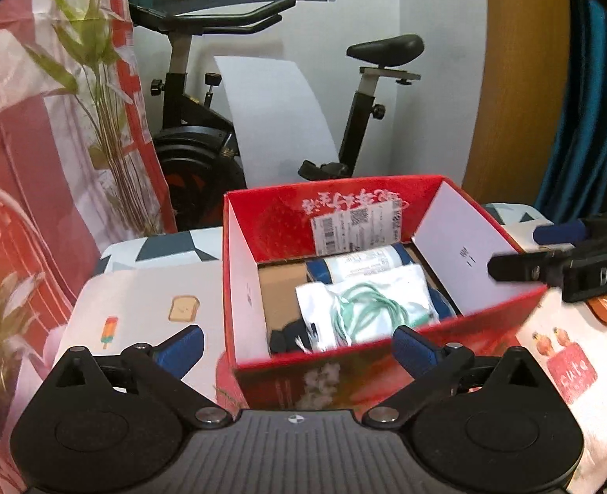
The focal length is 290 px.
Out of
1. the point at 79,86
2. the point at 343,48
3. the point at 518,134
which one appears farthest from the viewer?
the point at 343,48

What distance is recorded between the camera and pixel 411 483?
0.04 meters

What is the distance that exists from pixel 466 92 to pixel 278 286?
76.5 centimetres

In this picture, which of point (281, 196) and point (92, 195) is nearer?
point (281, 196)

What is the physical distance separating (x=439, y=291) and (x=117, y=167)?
2.151 ft

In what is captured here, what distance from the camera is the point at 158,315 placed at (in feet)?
1.18

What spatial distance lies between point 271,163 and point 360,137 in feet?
1.03

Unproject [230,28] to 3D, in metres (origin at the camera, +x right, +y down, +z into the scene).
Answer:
(-0.251, -0.777, 0.804)

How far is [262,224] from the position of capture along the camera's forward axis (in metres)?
0.38

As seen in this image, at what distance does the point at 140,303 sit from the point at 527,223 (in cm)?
78.1

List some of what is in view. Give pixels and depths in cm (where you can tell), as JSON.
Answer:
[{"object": "table", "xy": [145, 303], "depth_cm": 37.4}, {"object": "red box", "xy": [385, 349]}]

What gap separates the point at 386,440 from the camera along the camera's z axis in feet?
0.16

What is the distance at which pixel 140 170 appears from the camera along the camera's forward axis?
2.083ft

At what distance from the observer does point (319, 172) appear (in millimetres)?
784

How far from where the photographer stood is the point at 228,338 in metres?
0.19

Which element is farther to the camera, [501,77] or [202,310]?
[501,77]

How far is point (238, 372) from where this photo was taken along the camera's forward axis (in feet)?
0.58

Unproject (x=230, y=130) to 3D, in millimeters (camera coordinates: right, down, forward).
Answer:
(-227, -365, 852)
